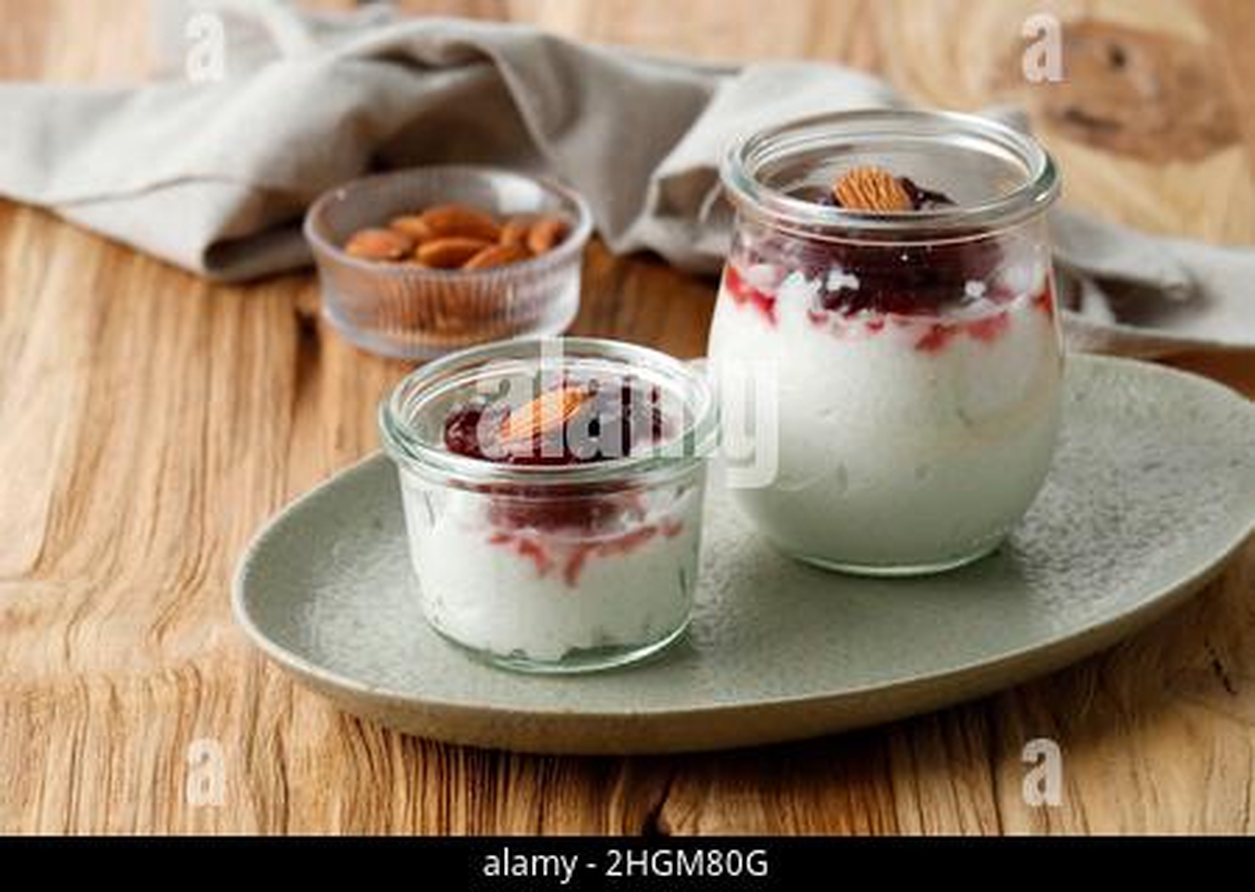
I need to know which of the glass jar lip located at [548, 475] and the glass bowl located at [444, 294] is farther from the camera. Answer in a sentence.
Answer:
The glass bowl is farther.
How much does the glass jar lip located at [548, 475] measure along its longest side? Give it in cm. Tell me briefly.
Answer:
About 6.8 cm.
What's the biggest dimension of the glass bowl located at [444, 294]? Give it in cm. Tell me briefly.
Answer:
close to 6.8 cm
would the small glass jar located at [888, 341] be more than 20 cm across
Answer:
no
